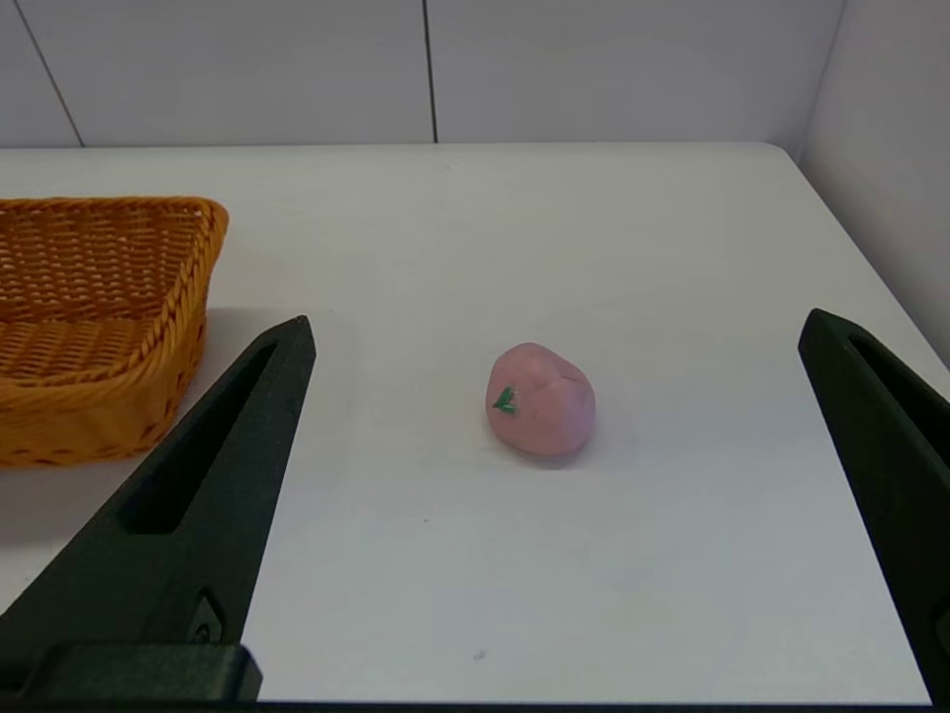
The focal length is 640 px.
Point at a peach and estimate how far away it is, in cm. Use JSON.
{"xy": [541, 399], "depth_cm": 30.7}
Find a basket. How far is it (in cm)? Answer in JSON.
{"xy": [32, 327], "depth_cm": 41.7}
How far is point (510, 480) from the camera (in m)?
0.32
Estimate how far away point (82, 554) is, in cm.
7.0
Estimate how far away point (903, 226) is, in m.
0.48
